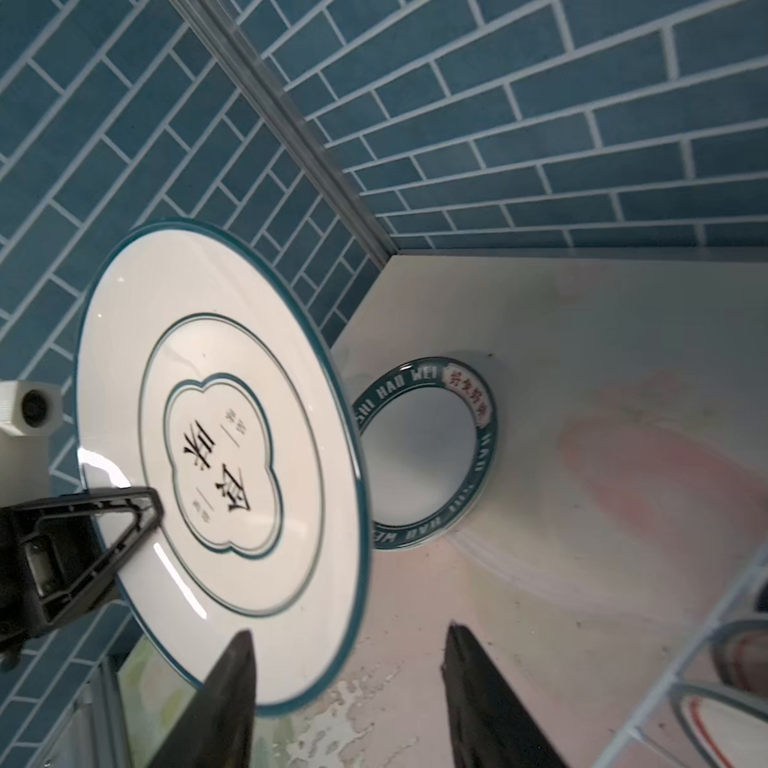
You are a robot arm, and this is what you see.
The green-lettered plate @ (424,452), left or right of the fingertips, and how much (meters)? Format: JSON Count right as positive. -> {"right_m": 0.089}
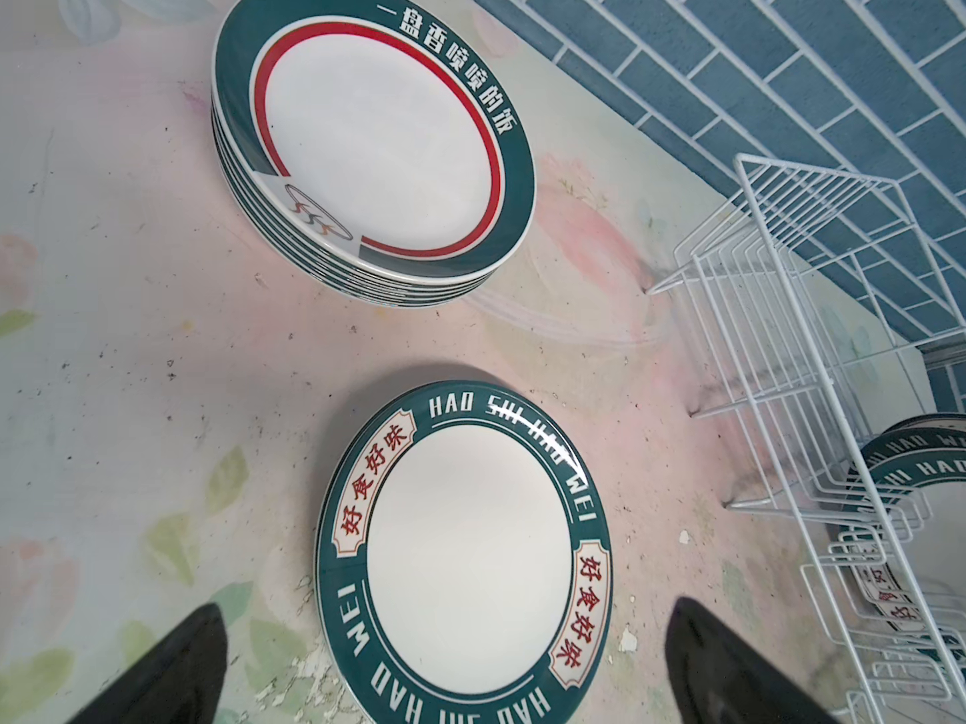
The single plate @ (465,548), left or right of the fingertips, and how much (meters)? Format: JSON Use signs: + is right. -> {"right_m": 0.015}
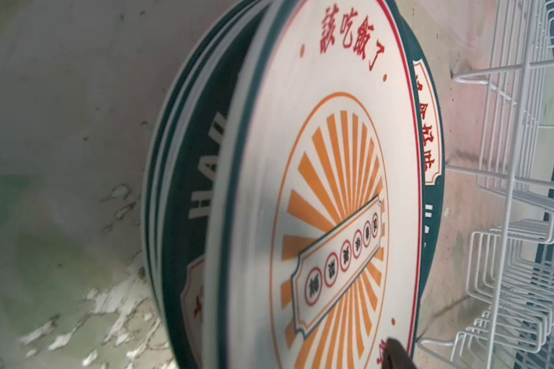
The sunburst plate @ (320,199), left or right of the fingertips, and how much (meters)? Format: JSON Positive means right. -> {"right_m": 0.002}
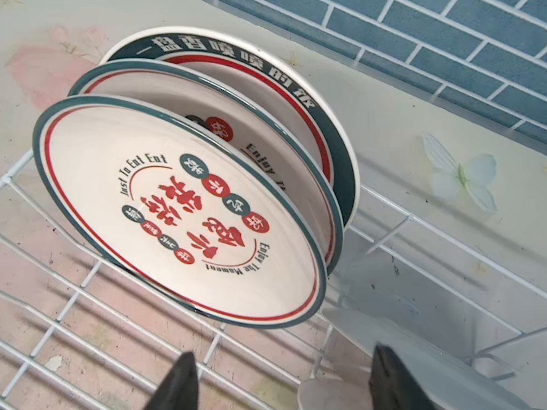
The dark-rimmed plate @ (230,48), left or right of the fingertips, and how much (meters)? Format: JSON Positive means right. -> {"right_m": -0.025}
